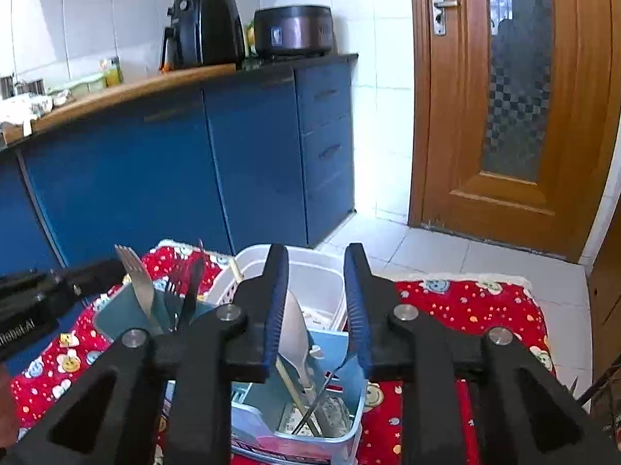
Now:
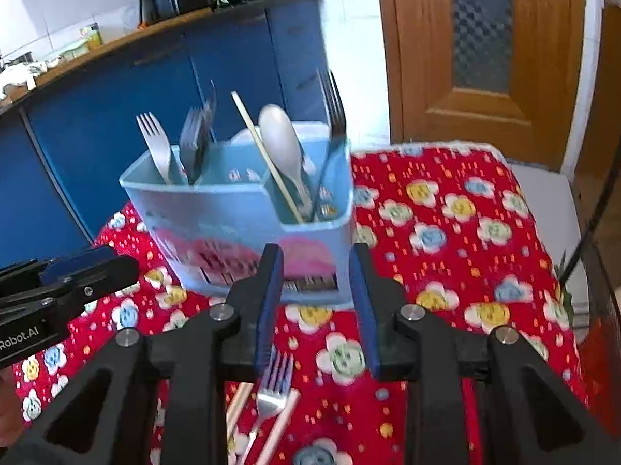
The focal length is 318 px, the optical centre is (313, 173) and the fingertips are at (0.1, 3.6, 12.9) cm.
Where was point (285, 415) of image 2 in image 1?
out of view
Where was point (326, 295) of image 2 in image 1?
out of view
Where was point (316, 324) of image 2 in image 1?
out of view
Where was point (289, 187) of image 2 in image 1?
[290, 372]
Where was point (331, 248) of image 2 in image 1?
[330, 449]
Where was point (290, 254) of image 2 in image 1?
[282, 446]
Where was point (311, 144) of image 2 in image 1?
[323, 336]
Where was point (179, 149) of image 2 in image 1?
[164, 291]
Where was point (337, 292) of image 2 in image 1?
out of view
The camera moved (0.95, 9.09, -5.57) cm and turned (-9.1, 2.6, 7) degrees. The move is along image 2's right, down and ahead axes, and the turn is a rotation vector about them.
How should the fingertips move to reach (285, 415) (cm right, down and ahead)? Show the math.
Same point in image 1: out of view, so can't triangulate
Depth by eye ~ 17.9 cm
Right of the camera ~ -2.0 cm
Down from the camera ~ 17.4 cm
From the fingertips = (right, down, depth) - fingertips = (-2.0, 17.4, 17.9) - (0.1, 3.6, 12.9) = (-2.1, 13.8, 5.0) cm
Between the fingers? no
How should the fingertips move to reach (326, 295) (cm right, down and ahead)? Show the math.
Same point in image 1: out of view, so can't triangulate
Depth by eye ~ 25.2 cm
Right of the camera ~ 1.1 cm
Down from the camera ~ 10.2 cm
From the fingertips = (right, down, depth) - fingertips = (1.1, 10.2, 25.2) - (0.1, 3.6, 12.9) = (1.0, 6.6, 12.3) cm
Between the fingers? no
